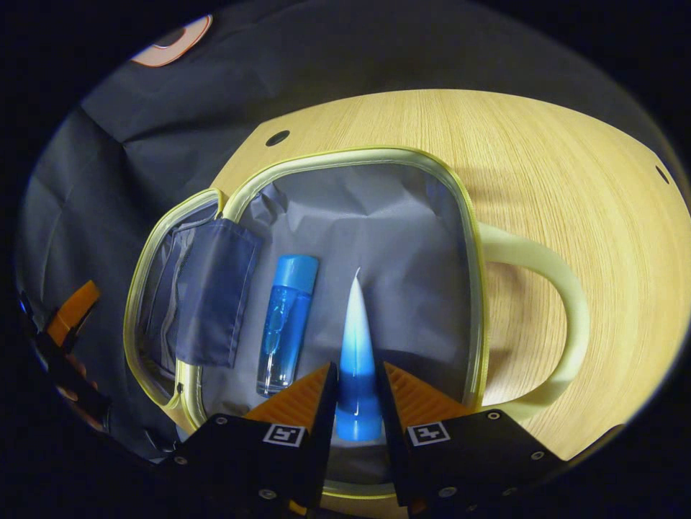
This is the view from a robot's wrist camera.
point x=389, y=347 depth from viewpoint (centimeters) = 15.5
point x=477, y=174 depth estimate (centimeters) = 20.4
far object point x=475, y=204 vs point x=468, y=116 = point x=468, y=116
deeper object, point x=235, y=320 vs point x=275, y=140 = point x=275, y=140
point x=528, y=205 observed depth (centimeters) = 17.0
